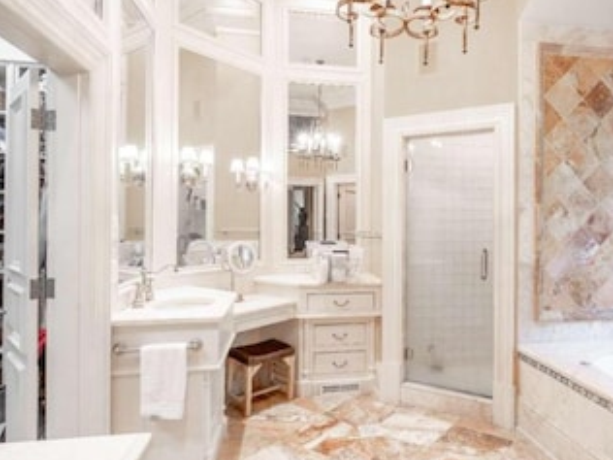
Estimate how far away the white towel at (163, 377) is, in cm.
204.7
